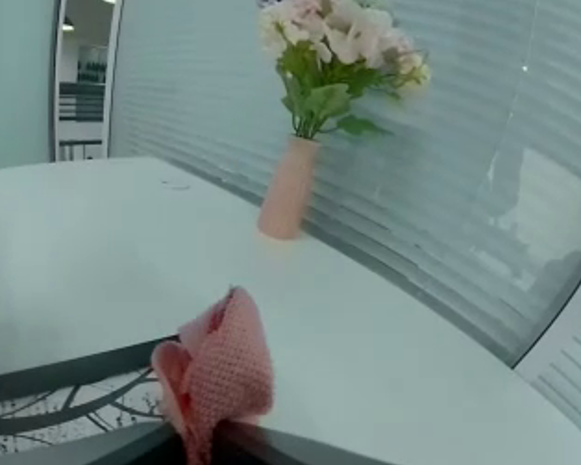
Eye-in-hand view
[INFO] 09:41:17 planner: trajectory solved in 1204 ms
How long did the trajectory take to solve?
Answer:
1204 ms
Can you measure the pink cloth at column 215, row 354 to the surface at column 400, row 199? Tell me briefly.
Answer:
Just about 33.9 centimetres.
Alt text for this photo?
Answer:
A gripper holds a cloth above a white table, with a vase of flowers standing by window blinds.
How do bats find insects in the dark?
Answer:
Many bats use echolocation, making high-pitched calls and listening for the echoes.
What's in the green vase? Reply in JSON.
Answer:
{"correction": "the vase is pink, not green", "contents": "pale flowers with green leaves"}
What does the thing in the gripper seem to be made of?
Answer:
It seems to be made of a soft, textured woven fabric.
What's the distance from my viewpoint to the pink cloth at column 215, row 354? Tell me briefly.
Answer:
Depth: 9.6 centimetres.
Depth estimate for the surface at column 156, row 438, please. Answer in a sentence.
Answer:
That's 6.9 centimetres.
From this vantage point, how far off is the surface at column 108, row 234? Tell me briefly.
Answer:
Depth: 25.1 centimetres.
